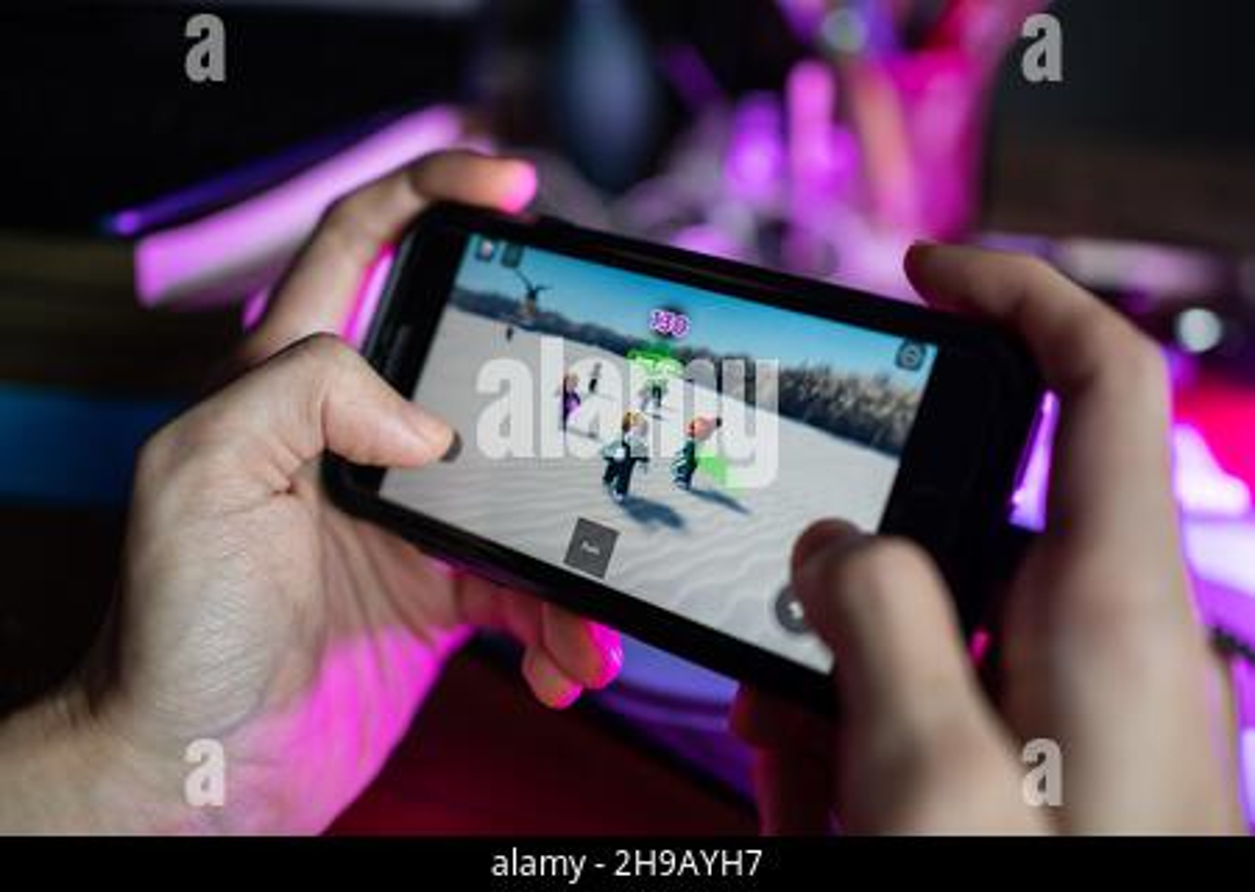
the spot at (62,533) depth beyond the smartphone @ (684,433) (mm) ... 99
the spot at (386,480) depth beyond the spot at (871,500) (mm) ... 55
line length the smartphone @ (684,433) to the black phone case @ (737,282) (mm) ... 33
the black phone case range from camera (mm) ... 305
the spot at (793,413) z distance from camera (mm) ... 296
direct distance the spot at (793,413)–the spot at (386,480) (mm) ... 98
